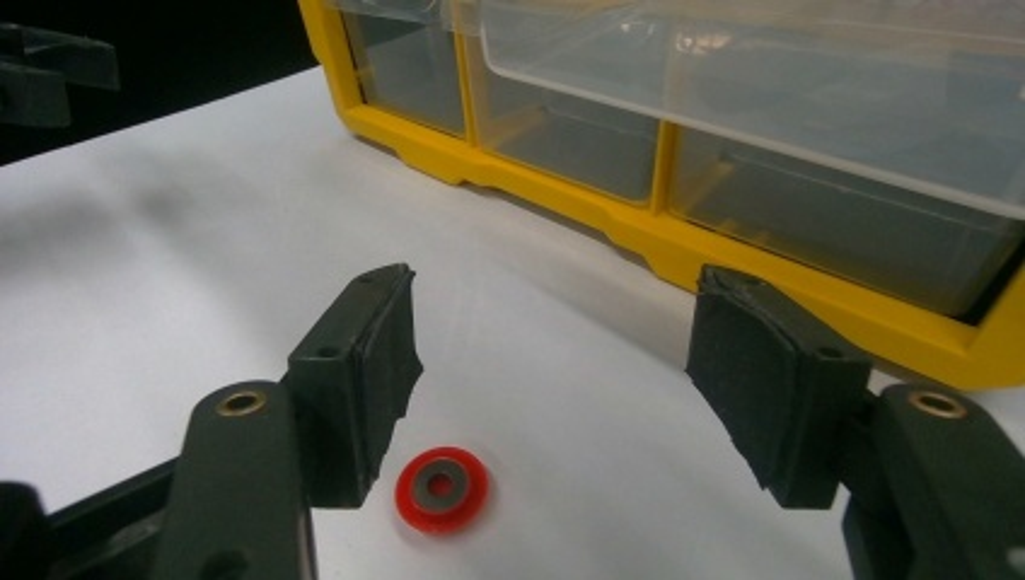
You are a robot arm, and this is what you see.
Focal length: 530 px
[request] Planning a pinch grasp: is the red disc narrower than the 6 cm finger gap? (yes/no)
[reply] yes
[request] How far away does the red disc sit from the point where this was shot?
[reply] Estimated at 16.7 cm.
